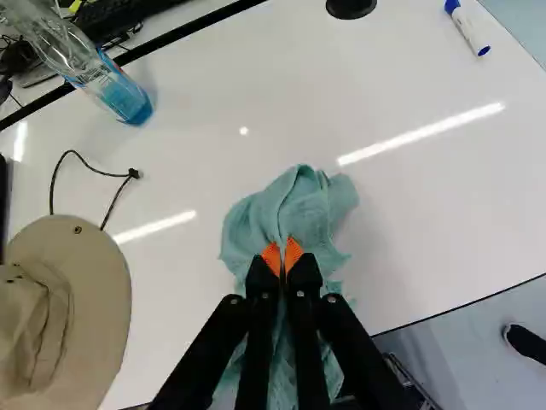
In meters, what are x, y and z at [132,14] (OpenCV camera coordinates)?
(-0.314, -0.423, 0.418)

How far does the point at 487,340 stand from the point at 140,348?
124.8 centimetres

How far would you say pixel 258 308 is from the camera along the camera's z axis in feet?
0.39

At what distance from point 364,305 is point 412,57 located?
0.38m

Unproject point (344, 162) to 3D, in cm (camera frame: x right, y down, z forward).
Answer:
(9.0, -7.1, 28.8)

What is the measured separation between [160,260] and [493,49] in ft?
1.95

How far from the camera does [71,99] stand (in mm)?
413

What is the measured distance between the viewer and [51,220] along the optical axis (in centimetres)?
34.2

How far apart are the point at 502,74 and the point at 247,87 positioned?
1.273 feet

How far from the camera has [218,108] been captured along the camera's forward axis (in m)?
0.35

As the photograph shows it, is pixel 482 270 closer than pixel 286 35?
Yes

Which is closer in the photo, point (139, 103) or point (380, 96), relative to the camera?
point (380, 96)

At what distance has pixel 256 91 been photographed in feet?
1.13

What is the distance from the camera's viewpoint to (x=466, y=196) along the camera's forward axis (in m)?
0.25

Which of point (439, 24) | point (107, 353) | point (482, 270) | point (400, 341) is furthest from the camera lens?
point (400, 341)

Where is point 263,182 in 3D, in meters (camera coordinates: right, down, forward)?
(-0.025, -0.045, 0.301)

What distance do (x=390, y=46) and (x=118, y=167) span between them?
49.7 cm

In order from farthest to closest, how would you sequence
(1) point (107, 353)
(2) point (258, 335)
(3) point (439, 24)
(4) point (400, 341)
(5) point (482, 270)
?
(4) point (400, 341), (3) point (439, 24), (1) point (107, 353), (5) point (482, 270), (2) point (258, 335)

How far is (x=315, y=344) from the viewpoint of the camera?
0.322 feet

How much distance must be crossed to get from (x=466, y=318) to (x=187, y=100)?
4.155 ft

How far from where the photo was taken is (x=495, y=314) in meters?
0.84

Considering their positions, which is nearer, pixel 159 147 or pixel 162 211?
pixel 162 211

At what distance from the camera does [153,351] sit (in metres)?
0.26
